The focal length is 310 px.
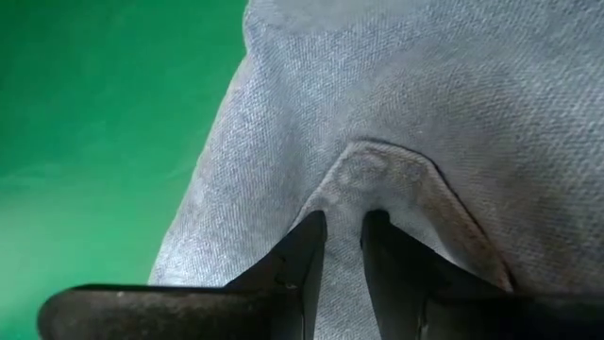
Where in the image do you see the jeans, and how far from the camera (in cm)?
(363,161), 9.9 cm

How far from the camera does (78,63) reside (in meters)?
0.117

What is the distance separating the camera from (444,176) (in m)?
0.094

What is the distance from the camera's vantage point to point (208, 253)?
0.112 meters

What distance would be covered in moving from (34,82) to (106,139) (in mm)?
38

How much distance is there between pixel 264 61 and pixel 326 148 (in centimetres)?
3.5

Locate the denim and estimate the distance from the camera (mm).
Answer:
(377,113), 96 mm

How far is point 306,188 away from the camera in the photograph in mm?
110

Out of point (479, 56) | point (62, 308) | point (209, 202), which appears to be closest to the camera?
point (62, 308)

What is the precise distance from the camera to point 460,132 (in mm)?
88

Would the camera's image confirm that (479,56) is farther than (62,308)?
Yes

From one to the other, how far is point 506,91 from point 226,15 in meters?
0.091

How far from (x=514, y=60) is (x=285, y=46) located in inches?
2.59

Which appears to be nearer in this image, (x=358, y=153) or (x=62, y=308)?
(x=62, y=308)

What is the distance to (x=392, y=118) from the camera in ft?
0.312

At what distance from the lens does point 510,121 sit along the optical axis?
0.263ft

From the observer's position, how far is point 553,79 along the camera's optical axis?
2.97 inches

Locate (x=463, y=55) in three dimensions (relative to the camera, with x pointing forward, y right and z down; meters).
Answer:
(0.083, 0.044, -0.032)

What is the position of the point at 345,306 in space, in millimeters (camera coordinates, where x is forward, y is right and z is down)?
(110, 15, 48)
